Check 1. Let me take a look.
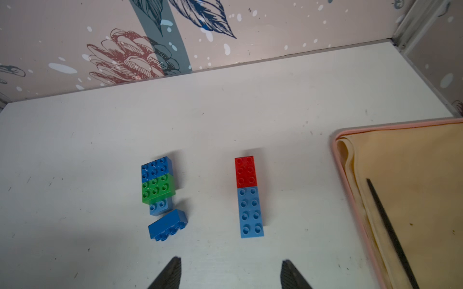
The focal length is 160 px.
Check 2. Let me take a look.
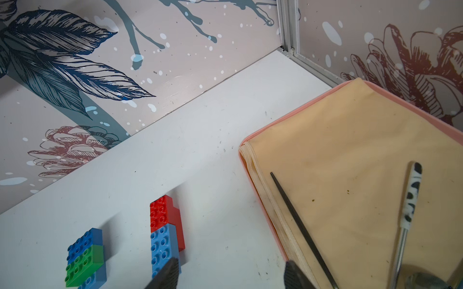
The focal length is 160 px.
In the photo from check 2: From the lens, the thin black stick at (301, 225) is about 215 mm away.
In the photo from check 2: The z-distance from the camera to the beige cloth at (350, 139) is 256 mm.
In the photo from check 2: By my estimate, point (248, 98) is 405 mm from the camera.
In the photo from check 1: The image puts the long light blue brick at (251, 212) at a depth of 230 mm.
